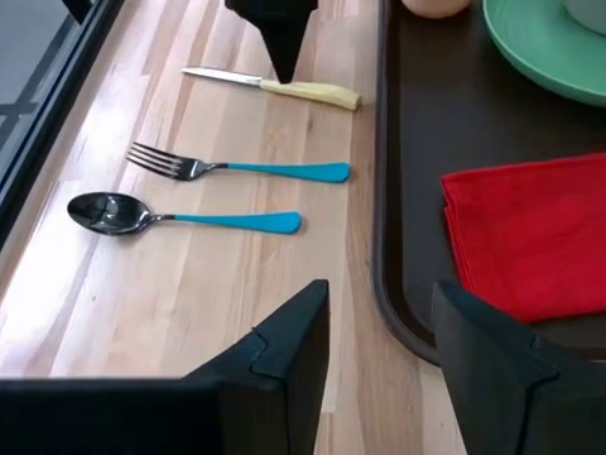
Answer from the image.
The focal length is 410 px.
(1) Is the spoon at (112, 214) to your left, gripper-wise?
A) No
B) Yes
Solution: B
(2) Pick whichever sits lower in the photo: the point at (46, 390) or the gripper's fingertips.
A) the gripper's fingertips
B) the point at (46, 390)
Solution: B
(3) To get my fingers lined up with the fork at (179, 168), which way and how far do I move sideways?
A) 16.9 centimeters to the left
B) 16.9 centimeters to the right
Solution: A
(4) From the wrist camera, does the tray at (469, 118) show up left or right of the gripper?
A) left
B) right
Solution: B
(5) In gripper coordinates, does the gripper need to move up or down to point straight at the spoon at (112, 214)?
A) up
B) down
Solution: B
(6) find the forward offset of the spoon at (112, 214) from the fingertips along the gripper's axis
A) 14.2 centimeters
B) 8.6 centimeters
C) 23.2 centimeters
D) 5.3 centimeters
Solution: C
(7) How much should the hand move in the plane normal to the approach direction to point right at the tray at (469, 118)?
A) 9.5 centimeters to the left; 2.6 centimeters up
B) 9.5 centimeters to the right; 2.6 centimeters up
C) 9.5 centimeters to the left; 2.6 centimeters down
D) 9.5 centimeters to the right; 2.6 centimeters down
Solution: B
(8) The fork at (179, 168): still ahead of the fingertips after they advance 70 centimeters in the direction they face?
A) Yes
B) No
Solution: B
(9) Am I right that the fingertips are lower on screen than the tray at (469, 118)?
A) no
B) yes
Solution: B
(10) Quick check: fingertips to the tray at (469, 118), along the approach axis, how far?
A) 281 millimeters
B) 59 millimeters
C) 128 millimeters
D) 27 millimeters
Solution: A
